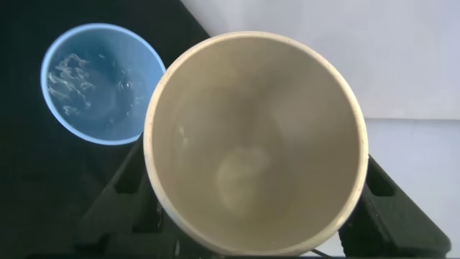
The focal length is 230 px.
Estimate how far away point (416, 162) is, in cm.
37.6
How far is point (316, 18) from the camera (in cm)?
28.7
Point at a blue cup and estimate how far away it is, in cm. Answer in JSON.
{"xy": [103, 67], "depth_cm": 22.6}
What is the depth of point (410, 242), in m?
0.06
